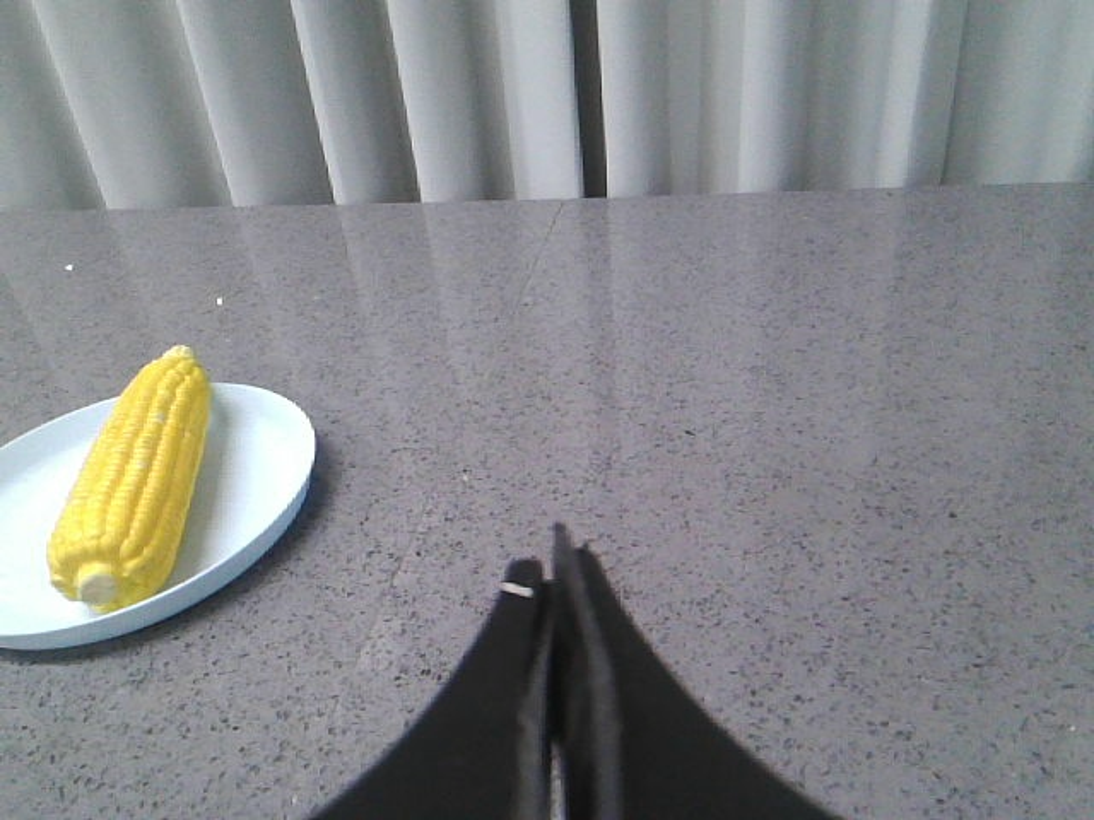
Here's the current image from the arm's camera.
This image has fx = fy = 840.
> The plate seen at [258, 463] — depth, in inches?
17.3 in, roughly.
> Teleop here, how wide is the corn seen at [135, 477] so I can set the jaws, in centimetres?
Approximately 4.9 cm.
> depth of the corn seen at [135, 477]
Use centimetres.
Somewhere near 37.2 cm.
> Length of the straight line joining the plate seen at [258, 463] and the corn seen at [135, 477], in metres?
Just about 0.074 m.
